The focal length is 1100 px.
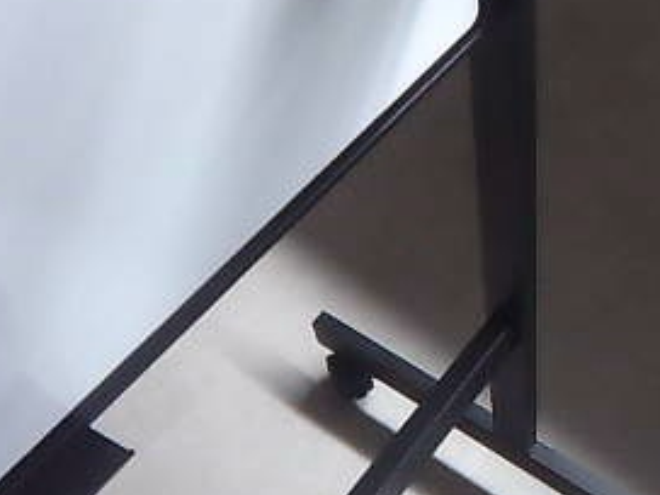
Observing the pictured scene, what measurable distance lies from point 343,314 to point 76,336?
34.47 inches

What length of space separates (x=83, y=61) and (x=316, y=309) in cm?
96.0

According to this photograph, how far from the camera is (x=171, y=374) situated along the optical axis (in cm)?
134.5

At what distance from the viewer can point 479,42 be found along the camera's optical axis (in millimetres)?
655

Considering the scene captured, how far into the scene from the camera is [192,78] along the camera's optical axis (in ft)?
1.538

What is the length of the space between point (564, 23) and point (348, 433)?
28.89 inches

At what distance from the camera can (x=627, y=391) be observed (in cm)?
122.3

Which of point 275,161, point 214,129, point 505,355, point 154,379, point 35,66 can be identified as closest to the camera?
point 35,66

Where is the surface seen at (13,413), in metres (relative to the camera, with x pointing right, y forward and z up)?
(-0.128, 0.482, -0.068)

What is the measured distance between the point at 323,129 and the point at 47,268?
16.6 cm

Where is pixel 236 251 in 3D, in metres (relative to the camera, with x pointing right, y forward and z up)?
(-0.045, 0.554, -0.002)

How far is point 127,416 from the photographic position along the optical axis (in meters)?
1.323

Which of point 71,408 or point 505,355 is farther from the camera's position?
point 505,355

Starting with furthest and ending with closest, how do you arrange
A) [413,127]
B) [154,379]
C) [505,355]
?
[413,127], [154,379], [505,355]

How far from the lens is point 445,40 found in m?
0.619

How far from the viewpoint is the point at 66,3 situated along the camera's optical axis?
0.401 m

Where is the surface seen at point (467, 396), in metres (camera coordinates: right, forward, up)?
(0.111, 0.895, -0.122)

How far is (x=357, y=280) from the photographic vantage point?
1.384m

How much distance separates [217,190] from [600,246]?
92.4 cm

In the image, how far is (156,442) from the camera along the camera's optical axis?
1.293 meters

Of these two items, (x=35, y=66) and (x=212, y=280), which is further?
(x=212, y=280)

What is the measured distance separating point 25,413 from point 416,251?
940 mm

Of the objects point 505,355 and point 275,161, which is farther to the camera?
point 505,355
